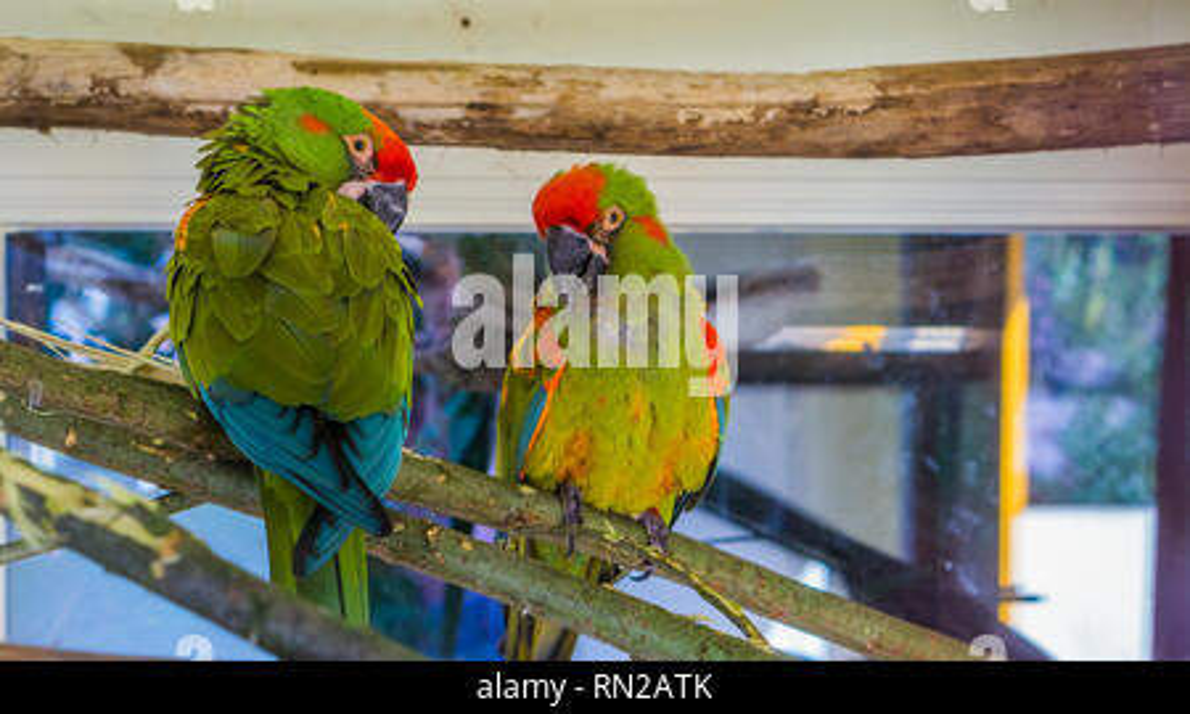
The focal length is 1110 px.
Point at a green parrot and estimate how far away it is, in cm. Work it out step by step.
Location: (305, 326)
Endpoints: (289, 88), (326, 606)
Span in the image = √((326 - 289)² + (606 - 88)²) = 519 px
True span ≈ 32.0 cm
Distance = focal length · true span / span in the image = 1110 · 32.0 / 519 = 68.4 cm
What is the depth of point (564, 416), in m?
0.834
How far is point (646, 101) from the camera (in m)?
0.919
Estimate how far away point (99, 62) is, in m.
0.876
